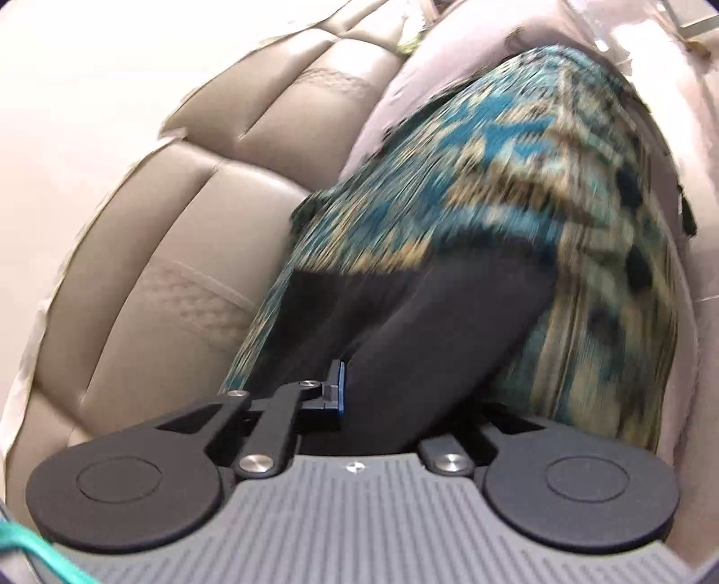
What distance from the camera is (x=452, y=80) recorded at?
1.211 ft

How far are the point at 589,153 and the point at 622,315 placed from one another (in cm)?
8.9

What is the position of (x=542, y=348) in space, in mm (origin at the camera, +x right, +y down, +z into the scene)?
(64, 21, 102)

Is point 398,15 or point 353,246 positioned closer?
point 353,246

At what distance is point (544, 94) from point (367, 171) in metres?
0.227

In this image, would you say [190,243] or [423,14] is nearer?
[190,243]

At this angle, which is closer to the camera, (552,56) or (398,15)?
(552,56)

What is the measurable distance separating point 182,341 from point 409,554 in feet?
1.753

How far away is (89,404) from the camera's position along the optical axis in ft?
1.416

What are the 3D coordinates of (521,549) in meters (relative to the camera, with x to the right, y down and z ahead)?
(0.024, 0.038, 0.033)

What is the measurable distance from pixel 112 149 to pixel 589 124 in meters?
0.867

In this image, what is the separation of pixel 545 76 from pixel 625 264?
17.1cm

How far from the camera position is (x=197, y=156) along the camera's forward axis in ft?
2.123

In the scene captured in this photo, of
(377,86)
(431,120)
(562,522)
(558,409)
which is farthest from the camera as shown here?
(377,86)

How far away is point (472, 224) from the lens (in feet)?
0.502

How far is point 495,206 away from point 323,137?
0.635 meters

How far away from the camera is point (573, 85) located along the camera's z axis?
165mm

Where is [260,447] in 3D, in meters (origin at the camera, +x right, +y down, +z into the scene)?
(-0.020, 0.033, 0.062)

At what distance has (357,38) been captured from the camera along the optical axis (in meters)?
0.913

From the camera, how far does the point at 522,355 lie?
9.8 cm

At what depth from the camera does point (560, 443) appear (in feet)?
0.188

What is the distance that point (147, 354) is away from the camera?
1.533 ft

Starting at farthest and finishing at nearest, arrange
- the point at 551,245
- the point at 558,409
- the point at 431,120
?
the point at 431,120, the point at 551,245, the point at 558,409
